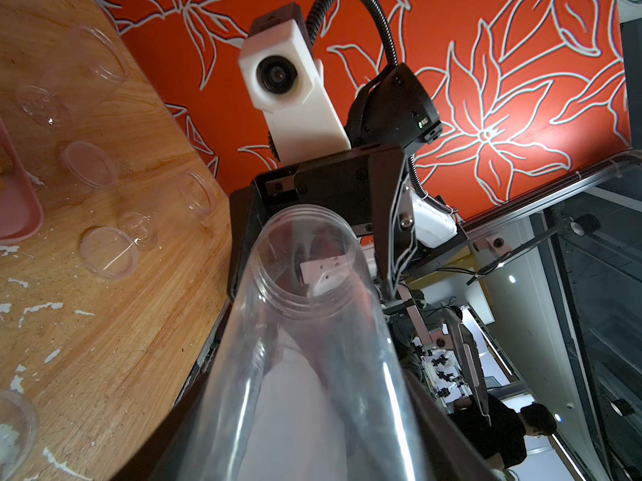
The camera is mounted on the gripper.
How far off is the spot at pixel <102, 423> from whoever took this picture? Give it in cm. 25.1
Estimate the camera's range to the spot at pixel <77, 229>. Give it in cm. 30.1
Please tell me the depth of the spot at pixel <122, 203> as seen from the camera. Give it in cm. 37.6
what is distance of the spot at pixel <452, 73> to the camera
Give it in cm. 64.8
Compute the norm of the vector from the spot at pixel <7, 40> to the spot at pixel <77, 229>. Give it in cm. 25.6
Camera-wise, the spot at pixel <7, 40> or the spot at pixel <551, 98>, which is closer? spot at pixel <7, 40>
What's the range from the camera to the spot at pixel <23, 204>? Give it in cm. 25.7
